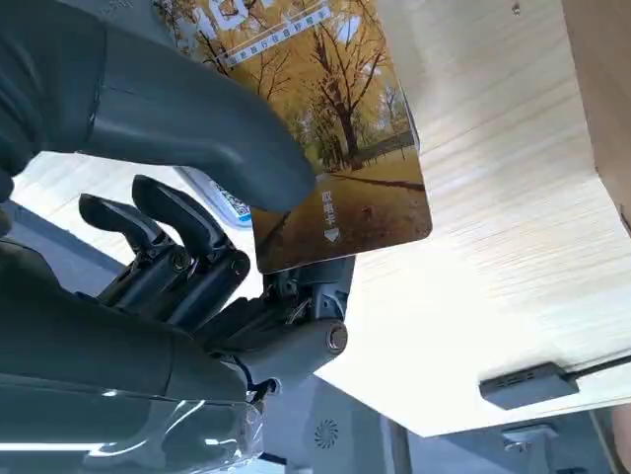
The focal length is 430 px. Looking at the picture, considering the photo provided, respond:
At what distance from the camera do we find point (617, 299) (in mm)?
300

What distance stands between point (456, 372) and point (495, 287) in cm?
13.5

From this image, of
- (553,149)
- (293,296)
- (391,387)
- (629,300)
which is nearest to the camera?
(293,296)

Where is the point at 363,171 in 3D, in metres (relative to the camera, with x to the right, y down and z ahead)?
(0.013, -0.019, 0.121)

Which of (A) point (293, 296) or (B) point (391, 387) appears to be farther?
(B) point (391, 387)

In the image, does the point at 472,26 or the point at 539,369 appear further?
the point at 539,369

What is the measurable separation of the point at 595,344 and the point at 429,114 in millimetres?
281

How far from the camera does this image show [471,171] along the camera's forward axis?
208mm

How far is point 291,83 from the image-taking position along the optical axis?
123mm

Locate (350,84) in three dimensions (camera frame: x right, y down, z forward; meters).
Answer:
(0.010, -0.043, 0.120)

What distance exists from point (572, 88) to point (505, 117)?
2.7 cm

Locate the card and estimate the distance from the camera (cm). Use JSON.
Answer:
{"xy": [331, 148], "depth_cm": 12.3}

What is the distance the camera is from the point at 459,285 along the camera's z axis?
285mm

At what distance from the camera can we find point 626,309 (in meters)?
0.310

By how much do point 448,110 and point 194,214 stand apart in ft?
0.370

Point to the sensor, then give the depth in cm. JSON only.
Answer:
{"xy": [525, 382], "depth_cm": 37.5}

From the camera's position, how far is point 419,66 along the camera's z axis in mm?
165

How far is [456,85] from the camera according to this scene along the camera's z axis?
0.171m

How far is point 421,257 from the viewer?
260 millimetres
